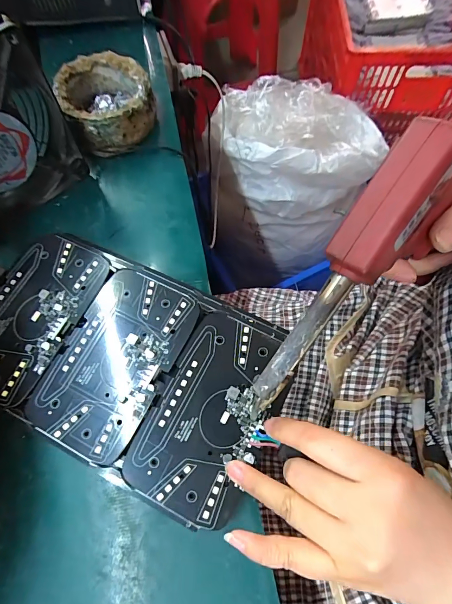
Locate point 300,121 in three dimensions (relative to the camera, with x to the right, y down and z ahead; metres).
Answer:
(0.152, -0.365, 0.741)

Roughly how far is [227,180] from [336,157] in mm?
220

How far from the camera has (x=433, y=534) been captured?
0.491 ft

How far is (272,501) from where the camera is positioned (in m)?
0.181

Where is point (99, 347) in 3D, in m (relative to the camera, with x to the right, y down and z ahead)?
(-0.091, 0.033, 0.238)

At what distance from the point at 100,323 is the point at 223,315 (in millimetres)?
91

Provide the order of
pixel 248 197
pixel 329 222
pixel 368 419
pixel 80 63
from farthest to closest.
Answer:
pixel 329 222 > pixel 248 197 > pixel 80 63 > pixel 368 419

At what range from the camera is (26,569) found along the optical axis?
19.1 cm

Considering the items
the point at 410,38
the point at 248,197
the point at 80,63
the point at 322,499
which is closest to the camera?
the point at 322,499

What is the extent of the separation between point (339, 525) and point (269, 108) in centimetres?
69.5

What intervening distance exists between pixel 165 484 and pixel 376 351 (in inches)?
9.13

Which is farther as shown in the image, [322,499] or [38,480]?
[38,480]

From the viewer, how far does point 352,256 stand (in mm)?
176

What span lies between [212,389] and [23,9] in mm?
430

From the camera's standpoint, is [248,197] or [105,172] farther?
[248,197]

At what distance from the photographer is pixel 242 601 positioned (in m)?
0.188

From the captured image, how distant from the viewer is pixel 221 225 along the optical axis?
0.852 m

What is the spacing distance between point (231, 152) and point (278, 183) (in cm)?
11.3

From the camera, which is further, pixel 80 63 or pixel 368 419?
pixel 80 63

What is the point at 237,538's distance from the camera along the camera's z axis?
6.61 inches

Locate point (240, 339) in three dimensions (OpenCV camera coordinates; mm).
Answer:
(10, 28, 241)

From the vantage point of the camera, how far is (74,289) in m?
0.258

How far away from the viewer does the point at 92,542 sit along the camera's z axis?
198mm
